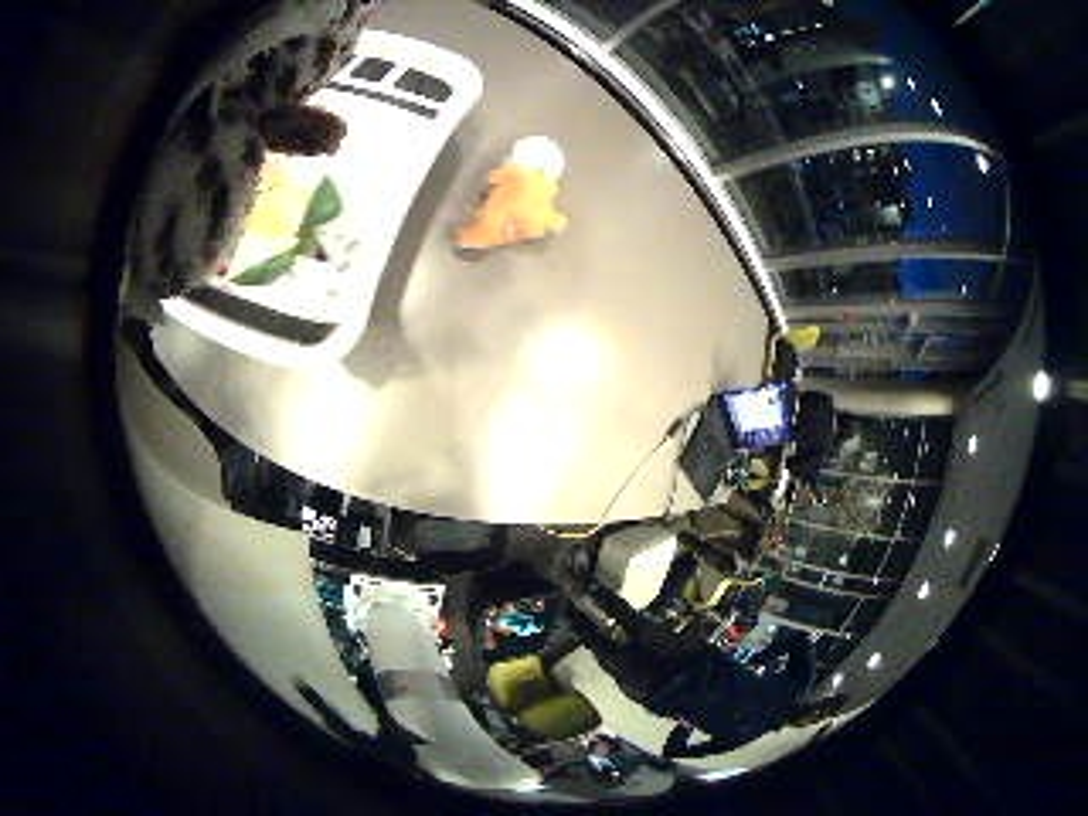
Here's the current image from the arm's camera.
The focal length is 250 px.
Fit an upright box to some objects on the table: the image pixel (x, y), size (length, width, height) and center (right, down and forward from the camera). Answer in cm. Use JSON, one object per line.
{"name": "orange plush toy", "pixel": [518, 205], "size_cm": [18.1, 11.0, 9.0], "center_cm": [-4.0, -26.7, 27.3]}

